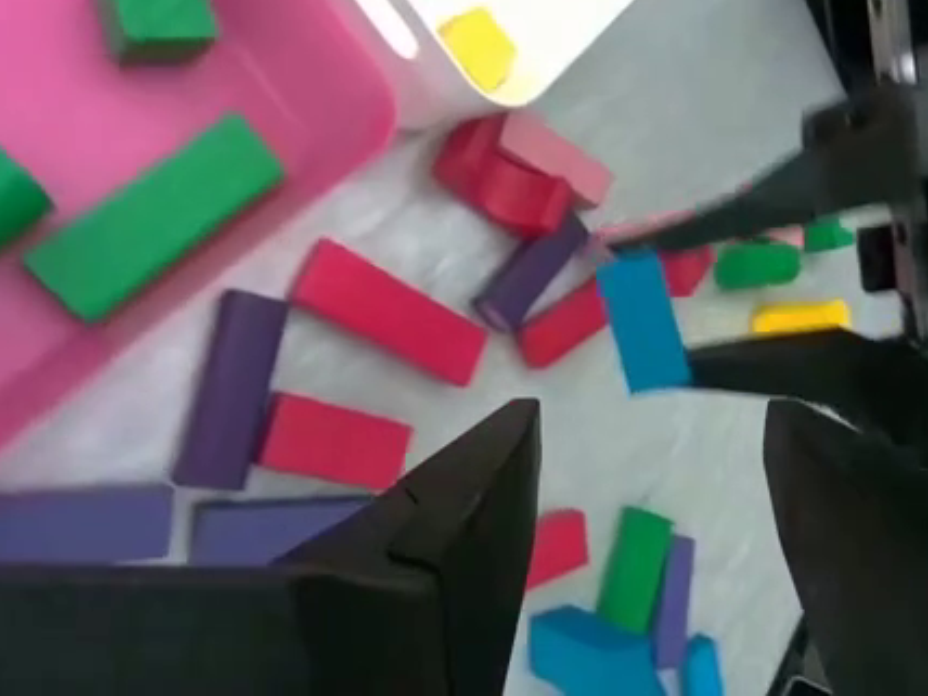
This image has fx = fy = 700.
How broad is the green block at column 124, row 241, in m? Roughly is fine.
Maybe 0.03m.

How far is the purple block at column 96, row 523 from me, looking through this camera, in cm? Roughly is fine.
24cm from the camera.

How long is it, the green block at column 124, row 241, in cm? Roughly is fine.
It measures roughly 9cm.

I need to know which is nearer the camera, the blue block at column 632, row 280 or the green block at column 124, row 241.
The blue block sits closer.

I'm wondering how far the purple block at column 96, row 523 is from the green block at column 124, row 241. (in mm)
Best guess: 97mm.

